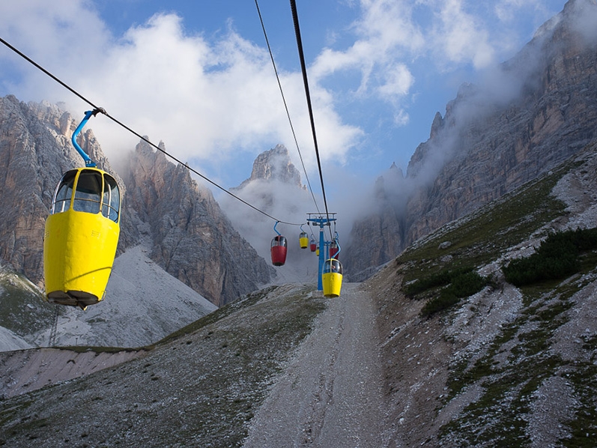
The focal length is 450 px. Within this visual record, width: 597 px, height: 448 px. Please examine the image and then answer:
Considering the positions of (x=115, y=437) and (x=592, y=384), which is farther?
(x=115, y=437)

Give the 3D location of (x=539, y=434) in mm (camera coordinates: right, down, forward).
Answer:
(6673, 5822, 12504)

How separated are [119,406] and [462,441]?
68.8ft

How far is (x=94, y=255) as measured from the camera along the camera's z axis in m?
12.8

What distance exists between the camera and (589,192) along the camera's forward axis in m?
61.0

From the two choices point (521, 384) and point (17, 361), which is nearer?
point (521, 384)

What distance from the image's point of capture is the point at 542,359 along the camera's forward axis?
17.1 meters

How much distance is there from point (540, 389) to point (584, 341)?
3.74 m

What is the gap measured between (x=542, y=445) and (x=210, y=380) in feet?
68.2

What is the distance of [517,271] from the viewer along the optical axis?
100 feet

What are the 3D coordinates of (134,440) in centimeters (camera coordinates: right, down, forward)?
(-749, 986, 2020)

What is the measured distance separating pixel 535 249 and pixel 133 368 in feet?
115

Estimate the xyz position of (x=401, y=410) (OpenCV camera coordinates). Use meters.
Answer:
(4.24, 7.74, 18.56)

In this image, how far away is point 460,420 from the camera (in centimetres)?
1475

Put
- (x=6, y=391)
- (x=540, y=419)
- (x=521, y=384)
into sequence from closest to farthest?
1. (x=540, y=419)
2. (x=521, y=384)
3. (x=6, y=391)

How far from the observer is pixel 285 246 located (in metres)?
42.5

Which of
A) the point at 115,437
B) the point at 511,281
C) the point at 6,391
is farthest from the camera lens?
the point at 6,391

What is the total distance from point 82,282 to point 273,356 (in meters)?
21.2

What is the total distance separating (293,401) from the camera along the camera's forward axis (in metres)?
22.2

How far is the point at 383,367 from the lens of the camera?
86.1 ft

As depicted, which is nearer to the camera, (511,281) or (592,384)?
(592,384)

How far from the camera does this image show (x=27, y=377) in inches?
2325

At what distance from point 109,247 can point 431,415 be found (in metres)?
12.7
